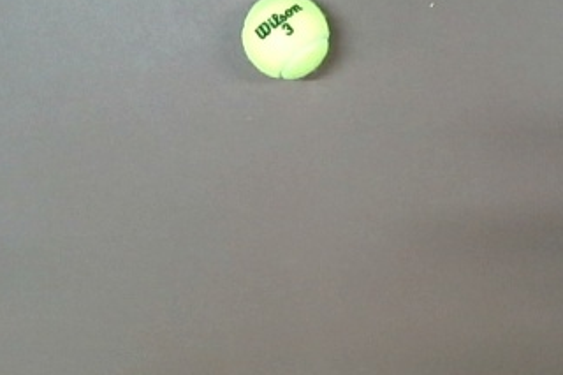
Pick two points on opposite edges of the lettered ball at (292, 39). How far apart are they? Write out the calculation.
Actual size ≈ 6.9 cm
Endpoints: (245, 16), (326, 56)
Apparent size = √((326 − 245)² + (56 − 16)²) = 90 px
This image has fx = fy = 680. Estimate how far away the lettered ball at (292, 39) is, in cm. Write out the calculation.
Depth = focal length × actual size ÷ apparent size = 680 × 6.9 ÷ 90 = 52.1 cm
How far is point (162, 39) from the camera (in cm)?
58.0
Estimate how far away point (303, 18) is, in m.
0.523
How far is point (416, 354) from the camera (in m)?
0.627
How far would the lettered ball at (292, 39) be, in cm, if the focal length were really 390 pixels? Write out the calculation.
Depth = focal length × actual size ÷ apparent size = 390 × 6.9 ÷ 90 = 29.9 cm
